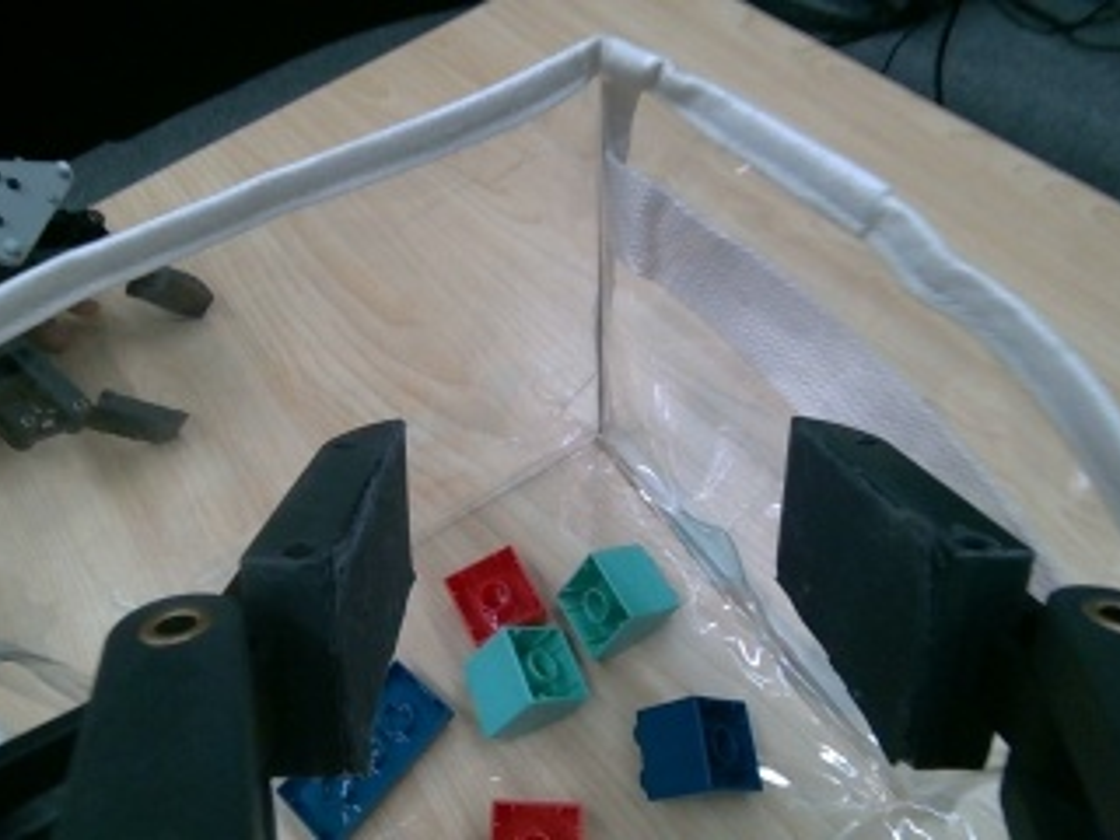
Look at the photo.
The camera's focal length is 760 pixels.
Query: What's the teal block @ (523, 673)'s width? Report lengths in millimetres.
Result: That'd be about 43 mm.
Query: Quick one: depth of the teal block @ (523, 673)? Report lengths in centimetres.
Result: Depth: 28.4 cm.
